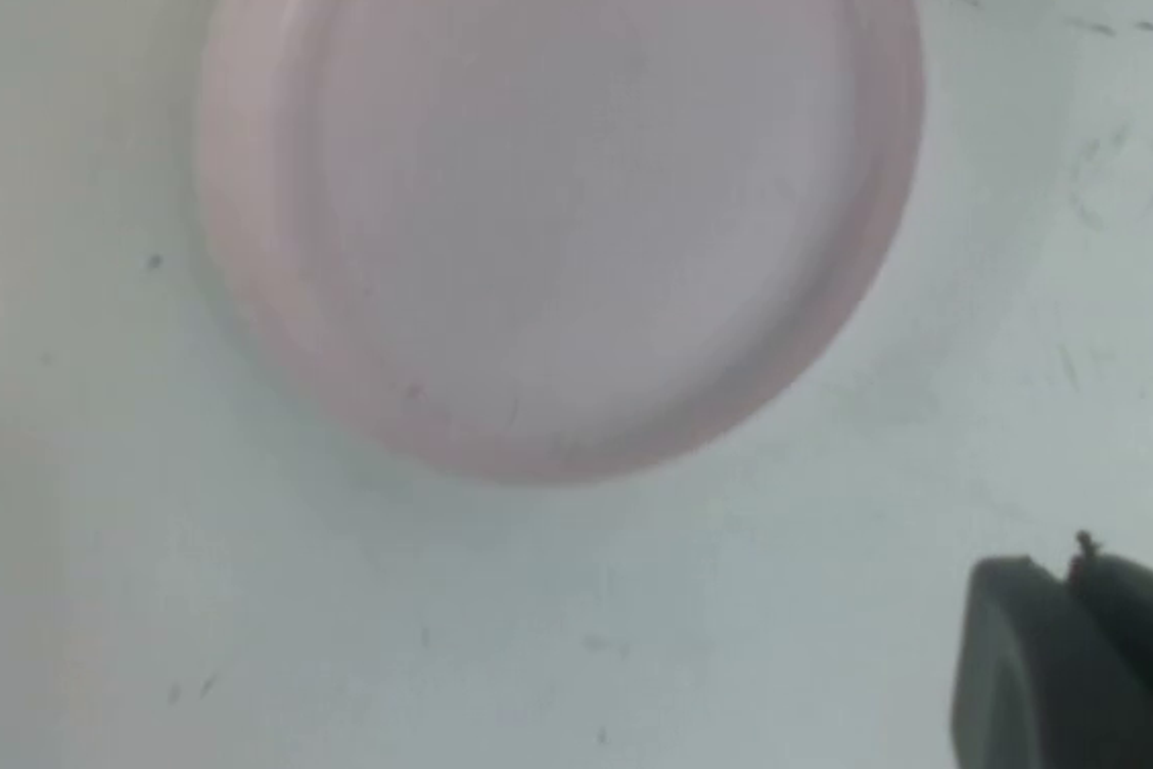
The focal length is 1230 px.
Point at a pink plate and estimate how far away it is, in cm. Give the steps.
Position in the image: (555, 172)
Edges: (203, 195), (904, 195)
Apparent size = 904 − 203 = 701 px
Real size ≈ 18.8 cm
Depth = focal length × real size ÷ apparent size = 1230 × 18.8 ÷ 701 = 33.0 cm
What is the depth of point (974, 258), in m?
0.29
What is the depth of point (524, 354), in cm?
32.6
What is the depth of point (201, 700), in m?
0.36
